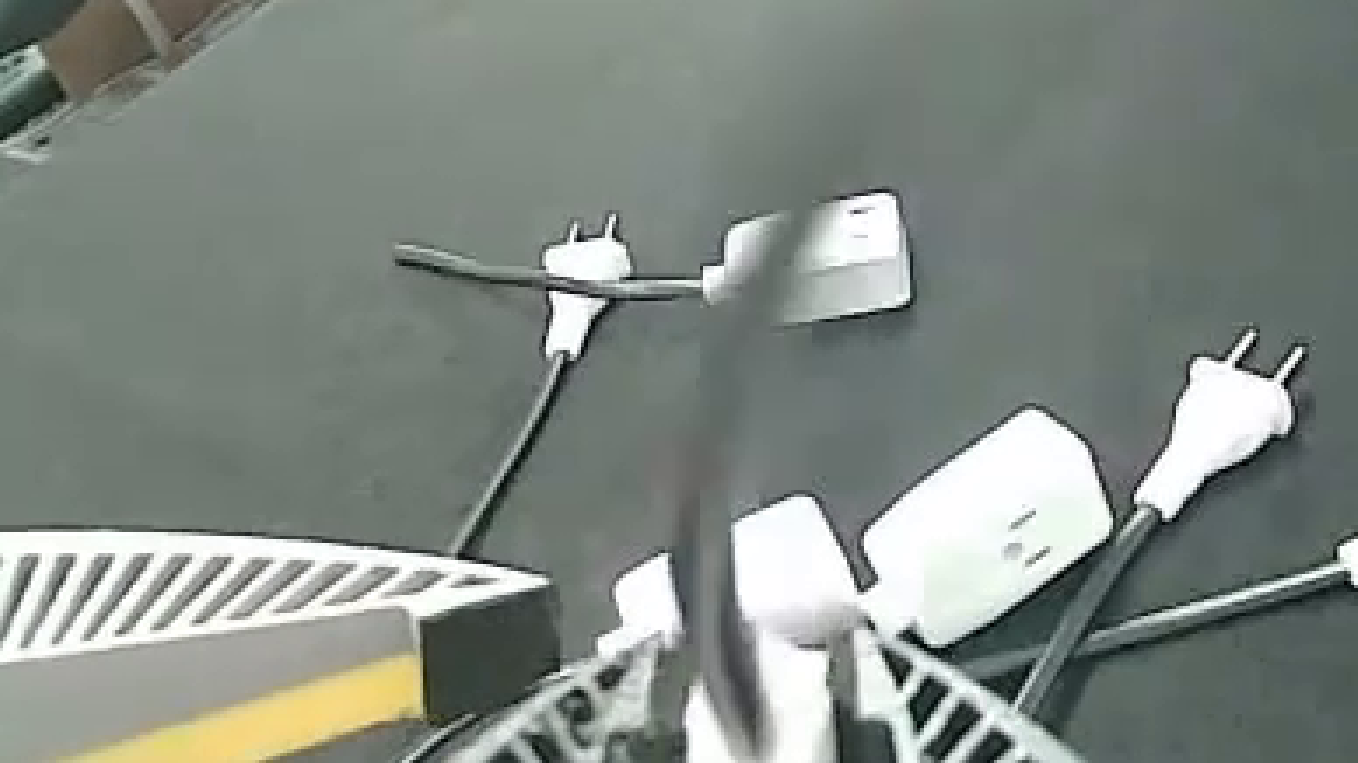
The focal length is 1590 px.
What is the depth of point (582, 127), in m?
0.514
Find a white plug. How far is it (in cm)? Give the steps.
Position in the image: (1013, 512)
Edge pixels: (873, 611), (1090, 457)
Apparent size = √((1090 - 873)² + (611 - 457)²) = 266 px
True size ≈ 5.4 cm
Depth = focal length · true size / apparent size = 1590 · 5.4 / 266 = 32.3 cm
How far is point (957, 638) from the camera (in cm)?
32.4
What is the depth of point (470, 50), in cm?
57.4
